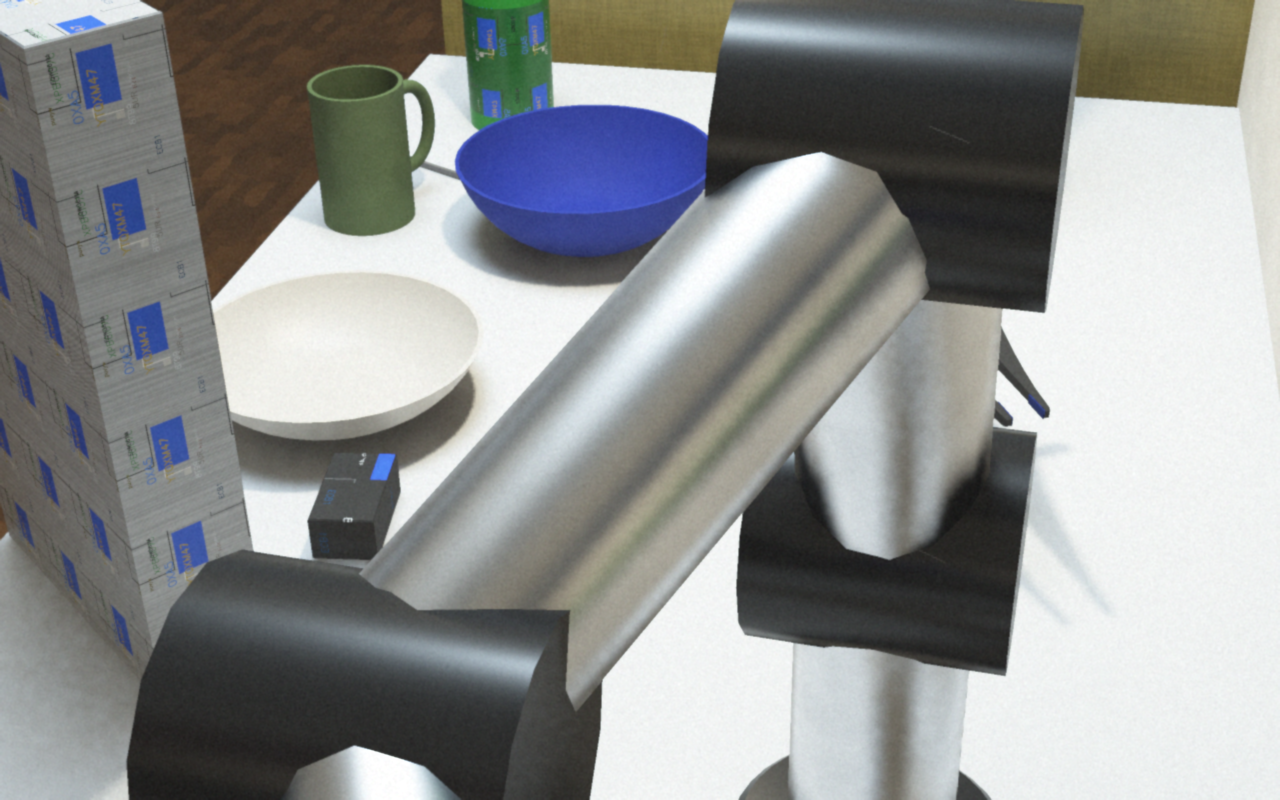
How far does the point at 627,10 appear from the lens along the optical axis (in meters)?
1.572

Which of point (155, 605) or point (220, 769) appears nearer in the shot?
point (220, 769)

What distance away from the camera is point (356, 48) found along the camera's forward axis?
365.6cm

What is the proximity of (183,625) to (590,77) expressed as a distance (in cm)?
112.1

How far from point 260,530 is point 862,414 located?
50.0 cm

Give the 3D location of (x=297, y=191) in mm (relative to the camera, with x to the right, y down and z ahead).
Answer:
(-594, -362, 3081)

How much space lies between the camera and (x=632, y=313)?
0.467 m

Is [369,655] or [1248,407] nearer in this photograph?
[369,655]

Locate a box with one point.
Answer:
[354,506]

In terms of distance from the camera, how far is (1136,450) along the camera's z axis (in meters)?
1.011

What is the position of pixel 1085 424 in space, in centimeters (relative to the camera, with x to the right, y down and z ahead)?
(26.0, 1.4, 103.5)

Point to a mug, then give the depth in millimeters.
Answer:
[367,147], 1226 millimeters

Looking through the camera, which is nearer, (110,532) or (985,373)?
(985,373)

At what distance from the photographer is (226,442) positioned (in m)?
0.802

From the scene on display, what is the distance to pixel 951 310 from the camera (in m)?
0.518

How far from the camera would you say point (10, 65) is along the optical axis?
26.99 inches

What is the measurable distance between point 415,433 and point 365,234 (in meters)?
0.265

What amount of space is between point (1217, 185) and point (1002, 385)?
1.116ft

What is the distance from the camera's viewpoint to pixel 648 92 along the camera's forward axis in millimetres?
1474
